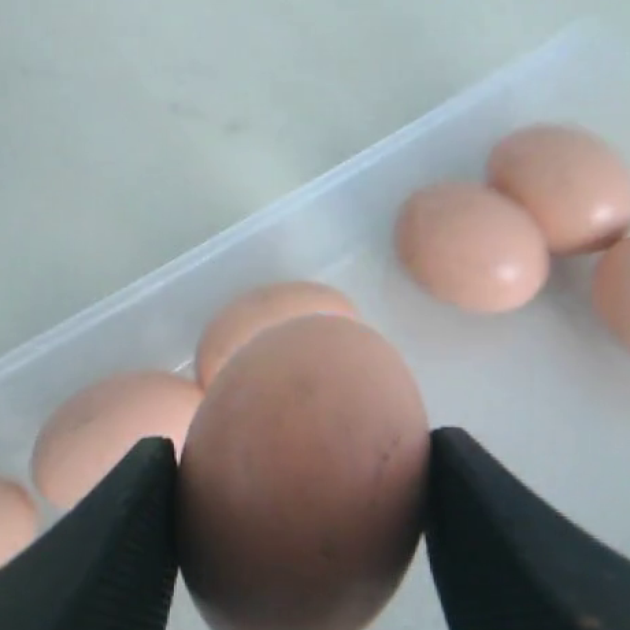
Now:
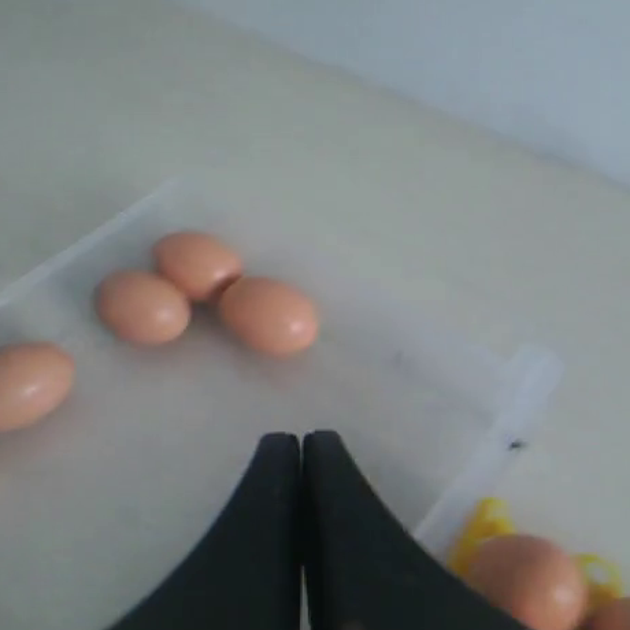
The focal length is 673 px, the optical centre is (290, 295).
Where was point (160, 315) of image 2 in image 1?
[504, 269]
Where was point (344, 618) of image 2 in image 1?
on the gripper
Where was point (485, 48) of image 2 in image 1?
out of view
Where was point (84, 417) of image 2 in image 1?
hidden
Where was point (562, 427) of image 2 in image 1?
out of view
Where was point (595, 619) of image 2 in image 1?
out of view
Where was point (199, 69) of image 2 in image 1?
out of view
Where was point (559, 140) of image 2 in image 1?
out of view
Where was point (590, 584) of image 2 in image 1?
out of view
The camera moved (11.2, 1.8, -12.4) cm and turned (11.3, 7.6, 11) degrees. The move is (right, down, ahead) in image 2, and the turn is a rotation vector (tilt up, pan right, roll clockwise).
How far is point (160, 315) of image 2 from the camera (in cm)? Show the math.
Match in image 1: (504, 269)
Lens distortion: small
Corrected for the turn = (504, 269) rotated by (-11.3, -7.6, -11) degrees = (414, 370)
Disparity in x = 414 - 160 = 254 px
Pixels from centre = 414 - 290 = 124 px
Depth = (focal length × move right - pixels from centre × move ahead) / disparity = (673 × 11.2 - 124 × (-12.4)) / 254 = (7537.6 - (-1537.6)) / 254 = 9075.2 / 254 = 35.7 cm
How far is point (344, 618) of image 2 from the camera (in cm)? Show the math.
Match in image 1: it moves with the camera, so can't triangulate
Depth ≈ 6.6 cm
